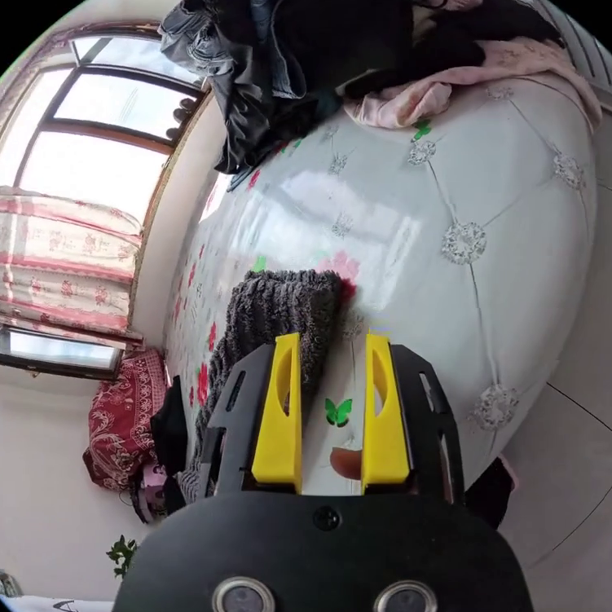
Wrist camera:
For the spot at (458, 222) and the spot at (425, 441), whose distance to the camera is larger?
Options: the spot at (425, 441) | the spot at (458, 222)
the spot at (458, 222)
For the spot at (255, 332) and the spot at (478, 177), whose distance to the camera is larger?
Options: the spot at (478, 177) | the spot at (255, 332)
the spot at (255, 332)
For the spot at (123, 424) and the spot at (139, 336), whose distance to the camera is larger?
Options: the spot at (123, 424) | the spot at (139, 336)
the spot at (139, 336)
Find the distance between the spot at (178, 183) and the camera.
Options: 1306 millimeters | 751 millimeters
1306 millimeters
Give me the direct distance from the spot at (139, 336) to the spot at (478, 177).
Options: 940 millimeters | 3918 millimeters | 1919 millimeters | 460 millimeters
1919 millimeters
